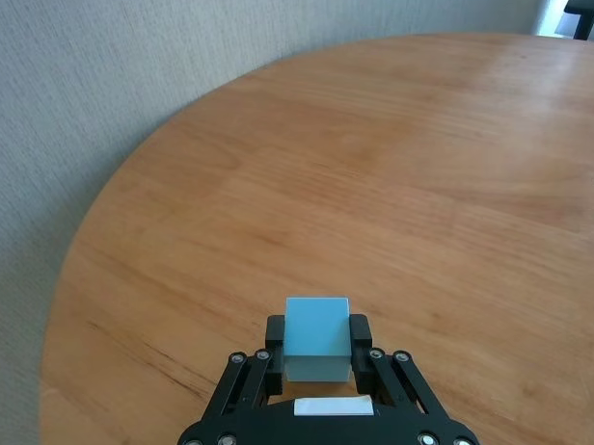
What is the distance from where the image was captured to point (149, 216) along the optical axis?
280mm

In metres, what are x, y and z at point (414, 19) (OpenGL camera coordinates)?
(0.194, 0.336, -0.629)

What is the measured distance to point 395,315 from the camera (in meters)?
0.208

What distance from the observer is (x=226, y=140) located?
0.343m

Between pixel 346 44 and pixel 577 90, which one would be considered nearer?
pixel 577 90

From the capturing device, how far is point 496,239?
23.9cm

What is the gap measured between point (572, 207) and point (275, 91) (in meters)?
0.283

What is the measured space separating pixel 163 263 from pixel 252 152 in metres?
0.128

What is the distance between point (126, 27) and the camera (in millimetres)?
322

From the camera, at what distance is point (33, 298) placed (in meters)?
0.373

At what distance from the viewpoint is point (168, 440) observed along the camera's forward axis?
6.75 inches

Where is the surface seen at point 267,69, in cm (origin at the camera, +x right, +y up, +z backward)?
(-3.4, 17.6, -43.7)

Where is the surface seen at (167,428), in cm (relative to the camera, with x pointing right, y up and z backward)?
(-6.1, -9.7, -17.6)

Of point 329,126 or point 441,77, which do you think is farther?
point 441,77

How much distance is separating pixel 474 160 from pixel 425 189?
0.176ft

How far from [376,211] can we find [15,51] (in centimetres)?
28.8

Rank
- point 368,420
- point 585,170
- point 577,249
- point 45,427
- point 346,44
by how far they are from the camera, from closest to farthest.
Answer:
point 368,420
point 45,427
point 577,249
point 585,170
point 346,44

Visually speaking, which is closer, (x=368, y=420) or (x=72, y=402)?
(x=368, y=420)

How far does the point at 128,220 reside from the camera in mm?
279

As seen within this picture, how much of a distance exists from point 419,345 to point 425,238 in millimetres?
76

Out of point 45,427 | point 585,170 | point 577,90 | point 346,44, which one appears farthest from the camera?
point 346,44

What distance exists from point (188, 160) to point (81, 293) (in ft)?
0.461

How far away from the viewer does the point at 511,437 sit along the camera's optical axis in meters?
0.162
